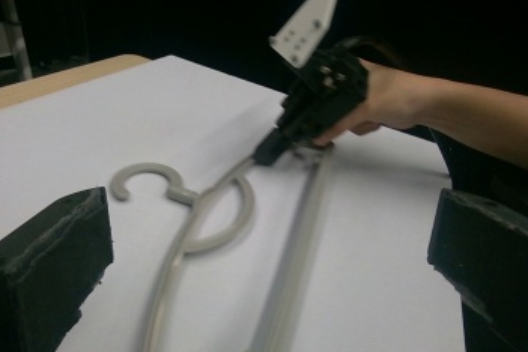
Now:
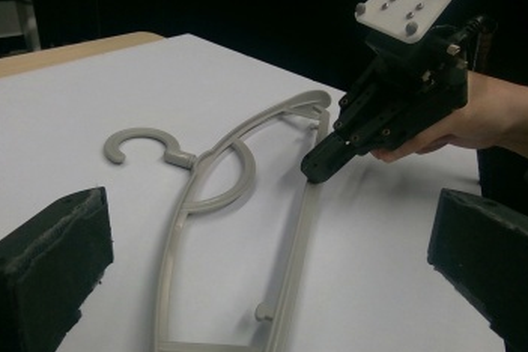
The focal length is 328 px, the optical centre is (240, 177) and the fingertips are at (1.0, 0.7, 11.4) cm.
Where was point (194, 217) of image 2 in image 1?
[191, 258]
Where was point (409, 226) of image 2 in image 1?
[398, 227]
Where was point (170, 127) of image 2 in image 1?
[172, 161]
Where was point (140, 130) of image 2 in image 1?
[145, 165]
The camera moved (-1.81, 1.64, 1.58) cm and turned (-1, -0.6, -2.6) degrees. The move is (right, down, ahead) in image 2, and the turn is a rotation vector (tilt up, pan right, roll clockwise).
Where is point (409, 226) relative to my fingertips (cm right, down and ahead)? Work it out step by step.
Match in image 1: (398, 227)
Lens distortion: small
With the camera's turn undone = (398, 227) rotated by (1, 0.6, 2.6) degrees = (400, 229)
Disparity in x = 400 − 409 = -9 px, too small to triangulate
Depth by eye ≈ 29.0 cm
Right of the camera ≈ 15.1 cm
Down from the camera ≈ 4.3 cm
From the fingertips = (right, down, depth) − fingertips = (15.1, 4.3, 29.0) − (1.0, 0.7, 11.4) = (14.1, 3.6, 17.6) cm
Between the fingers? no
